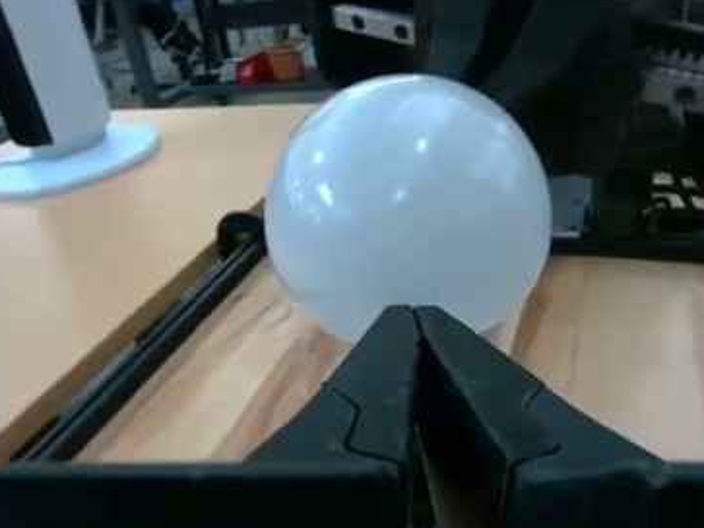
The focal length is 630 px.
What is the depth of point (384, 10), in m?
0.239
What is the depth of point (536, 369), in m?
0.472
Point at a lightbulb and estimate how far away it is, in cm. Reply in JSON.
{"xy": [410, 220], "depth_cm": 11.1}
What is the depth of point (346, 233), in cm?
11.3
